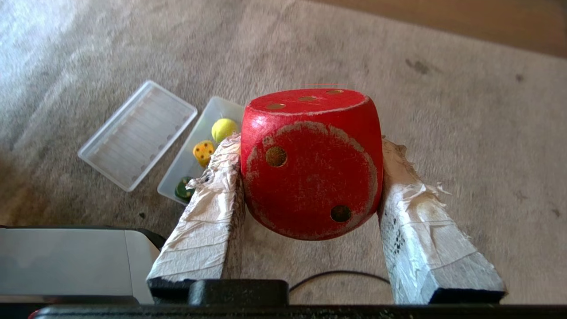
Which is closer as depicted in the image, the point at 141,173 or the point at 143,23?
the point at 141,173

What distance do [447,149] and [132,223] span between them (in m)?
0.802

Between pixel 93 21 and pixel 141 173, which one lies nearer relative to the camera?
pixel 141 173

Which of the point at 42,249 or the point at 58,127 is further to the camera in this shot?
the point at 58,127

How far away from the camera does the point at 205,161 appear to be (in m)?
0.665

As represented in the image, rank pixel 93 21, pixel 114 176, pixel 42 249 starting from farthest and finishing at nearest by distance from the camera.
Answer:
1. pixel 93 21
2. pixel 114 176
3. pixel 42 249

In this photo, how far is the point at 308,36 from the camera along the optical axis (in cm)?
85.6

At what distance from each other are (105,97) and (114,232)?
52.5 cm

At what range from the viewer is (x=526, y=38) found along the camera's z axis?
86.6 cm

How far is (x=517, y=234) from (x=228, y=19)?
0.979m

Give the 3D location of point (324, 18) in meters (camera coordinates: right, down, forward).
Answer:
(0.127, -0.444, 0.882)

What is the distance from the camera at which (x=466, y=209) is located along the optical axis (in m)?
0.686

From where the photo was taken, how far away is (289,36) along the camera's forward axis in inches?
33.69

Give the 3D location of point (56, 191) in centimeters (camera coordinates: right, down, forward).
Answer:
(-55.7, 7.5, 69.2)

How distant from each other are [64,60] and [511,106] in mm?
1276

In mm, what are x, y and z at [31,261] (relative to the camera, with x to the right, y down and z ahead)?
(-355, 141, 398)

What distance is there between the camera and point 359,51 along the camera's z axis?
0.840m

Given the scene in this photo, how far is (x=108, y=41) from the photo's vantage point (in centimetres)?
84.4

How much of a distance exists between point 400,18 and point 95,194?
3.288 ft

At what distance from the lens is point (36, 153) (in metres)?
0.723

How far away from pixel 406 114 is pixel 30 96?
1.030 meters

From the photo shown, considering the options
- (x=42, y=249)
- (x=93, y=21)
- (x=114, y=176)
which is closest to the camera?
(x=42, y=249)

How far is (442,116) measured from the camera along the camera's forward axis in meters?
0.766
